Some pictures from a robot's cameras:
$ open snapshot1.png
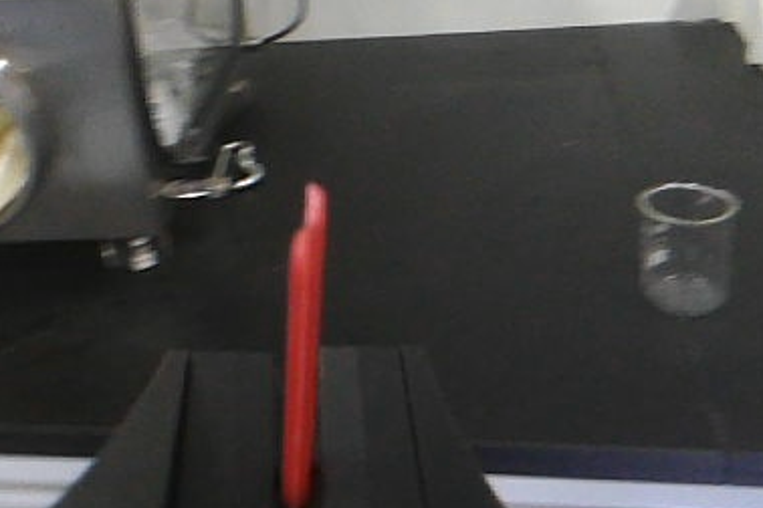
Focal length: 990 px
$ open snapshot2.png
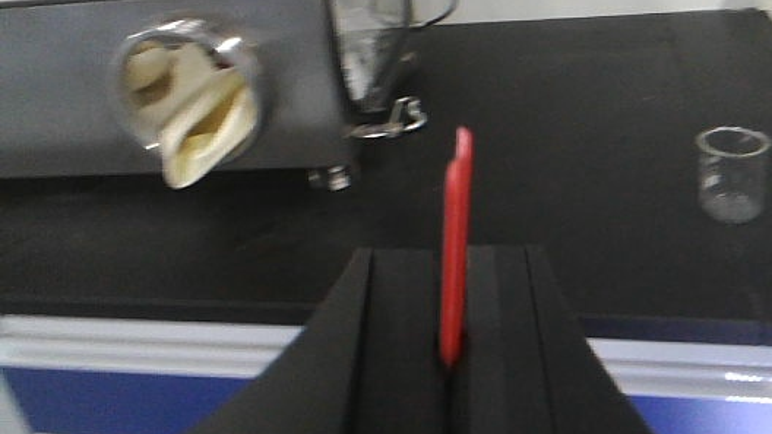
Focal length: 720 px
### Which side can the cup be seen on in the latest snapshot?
Right

